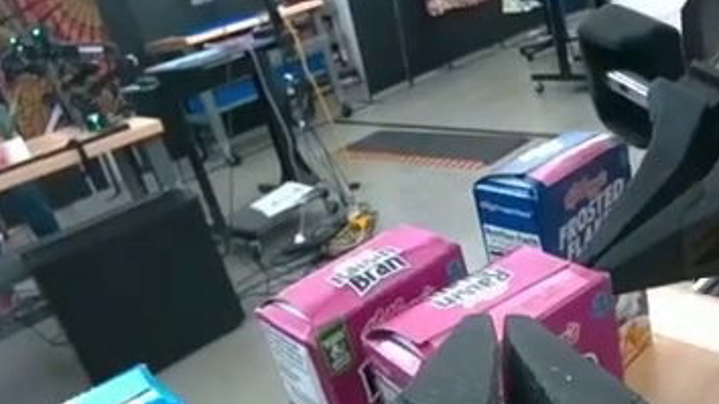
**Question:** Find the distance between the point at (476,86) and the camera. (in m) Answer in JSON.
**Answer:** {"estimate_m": 5.21}

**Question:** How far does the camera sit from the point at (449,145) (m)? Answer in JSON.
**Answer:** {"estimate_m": 4.12}

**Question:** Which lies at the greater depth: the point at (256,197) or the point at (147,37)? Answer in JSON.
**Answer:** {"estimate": "point at (256,197)"}

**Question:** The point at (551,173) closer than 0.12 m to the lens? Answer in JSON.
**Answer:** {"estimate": false}

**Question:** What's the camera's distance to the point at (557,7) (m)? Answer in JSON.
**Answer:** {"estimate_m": 4.37}

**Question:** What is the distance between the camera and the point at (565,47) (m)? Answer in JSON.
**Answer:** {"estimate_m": 4.61}

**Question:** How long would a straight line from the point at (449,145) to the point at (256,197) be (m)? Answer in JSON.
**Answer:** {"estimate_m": 1.22}

